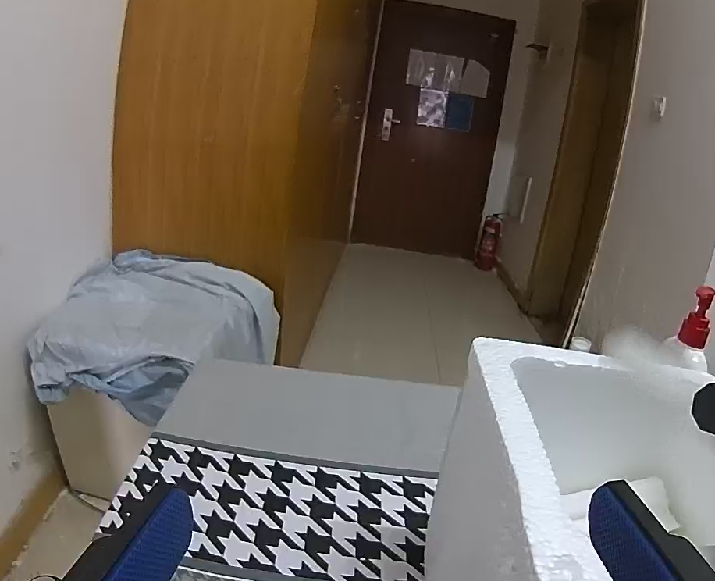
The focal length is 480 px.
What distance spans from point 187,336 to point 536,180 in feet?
8.621

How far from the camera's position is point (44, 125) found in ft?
3.126

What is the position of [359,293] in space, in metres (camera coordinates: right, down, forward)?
(0.012, 0.017, 2.912)

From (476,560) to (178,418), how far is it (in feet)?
1.078

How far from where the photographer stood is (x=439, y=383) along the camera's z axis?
2.017m

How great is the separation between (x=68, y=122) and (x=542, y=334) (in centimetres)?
253.6

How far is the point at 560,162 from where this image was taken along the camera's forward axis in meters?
2.576

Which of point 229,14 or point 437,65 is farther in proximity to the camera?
point 437,65

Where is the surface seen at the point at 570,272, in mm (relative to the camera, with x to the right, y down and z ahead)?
(1277, -128, 2703)

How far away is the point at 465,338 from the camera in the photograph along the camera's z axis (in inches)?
97.72

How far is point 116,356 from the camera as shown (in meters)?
0.974

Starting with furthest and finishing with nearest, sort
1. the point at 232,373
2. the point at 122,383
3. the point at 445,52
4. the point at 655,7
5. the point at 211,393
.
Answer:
the point at 445,52
the point at 655,7
the point at 122,383
the point at 232,373
the point at 211,393

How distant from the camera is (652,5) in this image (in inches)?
60.32

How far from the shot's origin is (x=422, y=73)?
11.418 ft

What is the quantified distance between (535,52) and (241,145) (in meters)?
2.939

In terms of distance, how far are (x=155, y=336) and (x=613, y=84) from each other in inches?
96.58

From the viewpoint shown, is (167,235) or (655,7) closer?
(167,235)

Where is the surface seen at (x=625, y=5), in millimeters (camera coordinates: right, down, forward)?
(1305, -1499, 1847)

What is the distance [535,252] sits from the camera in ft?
9.206

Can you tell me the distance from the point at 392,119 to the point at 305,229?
2.289m

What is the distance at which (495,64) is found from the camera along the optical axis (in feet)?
11.147

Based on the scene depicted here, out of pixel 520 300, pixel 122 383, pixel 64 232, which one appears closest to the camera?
pixel 122 383
